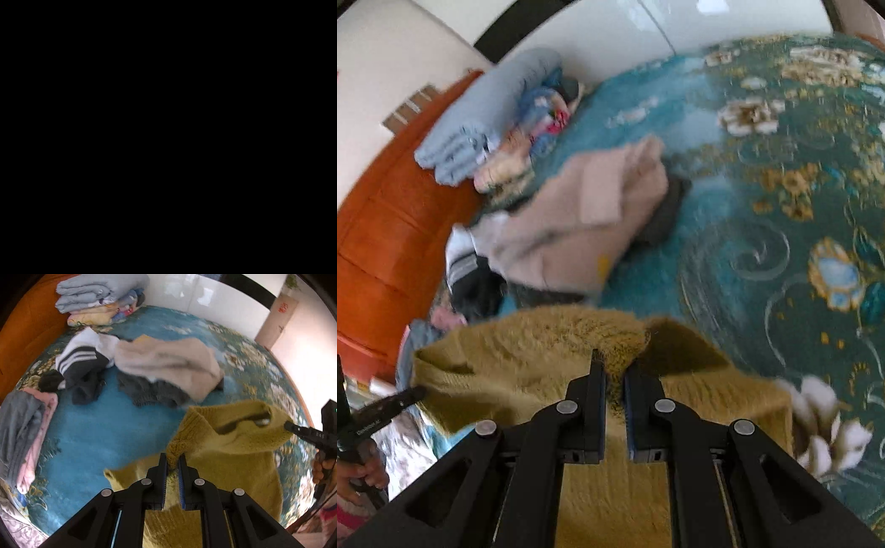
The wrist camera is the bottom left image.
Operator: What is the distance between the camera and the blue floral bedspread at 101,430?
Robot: 11.5 in or so.
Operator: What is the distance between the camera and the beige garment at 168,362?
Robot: 11.5 in or so.
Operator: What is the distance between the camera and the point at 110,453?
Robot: 10.7 in or so.
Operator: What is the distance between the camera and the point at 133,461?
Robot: 10.8 in or so.
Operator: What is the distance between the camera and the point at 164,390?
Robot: 12.3 in or so.
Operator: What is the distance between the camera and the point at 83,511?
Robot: 1.7 in or so.
